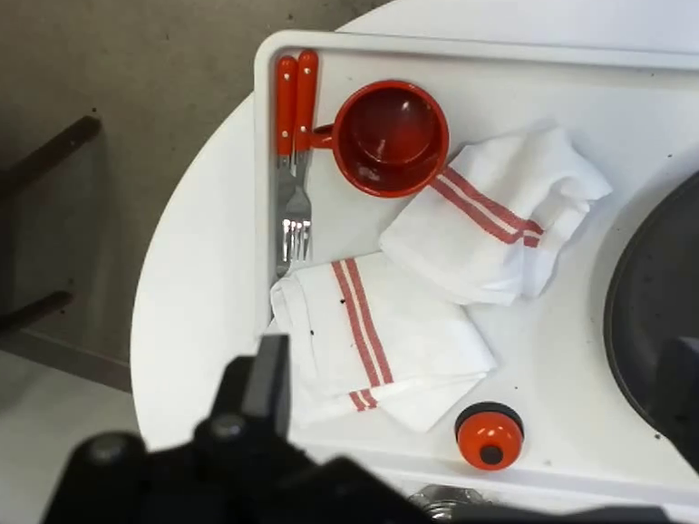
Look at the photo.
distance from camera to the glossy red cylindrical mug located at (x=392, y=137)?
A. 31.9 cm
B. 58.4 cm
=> B
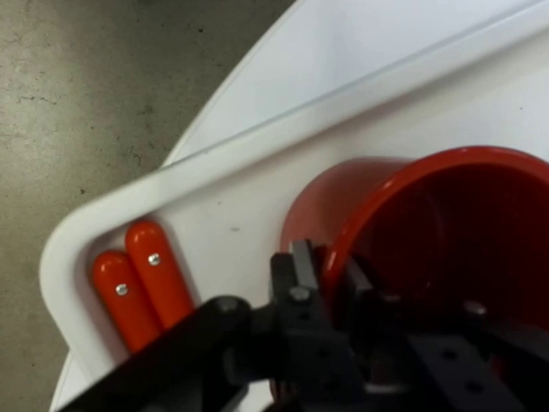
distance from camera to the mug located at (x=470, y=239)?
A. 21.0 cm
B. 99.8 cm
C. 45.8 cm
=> A
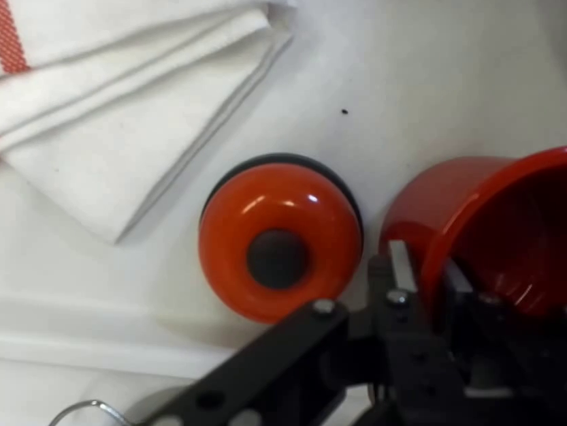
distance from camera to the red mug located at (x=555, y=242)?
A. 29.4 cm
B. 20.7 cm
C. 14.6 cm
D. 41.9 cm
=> B
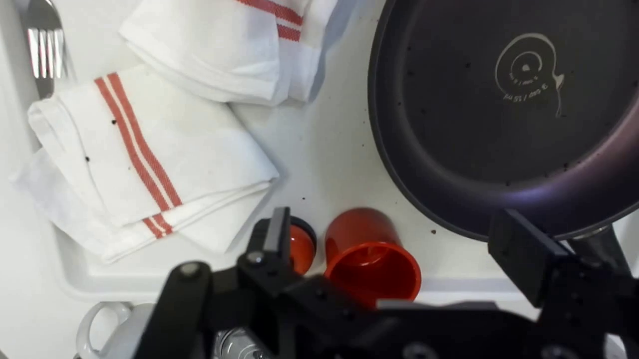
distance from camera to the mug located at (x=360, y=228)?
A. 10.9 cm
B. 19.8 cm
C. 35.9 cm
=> C
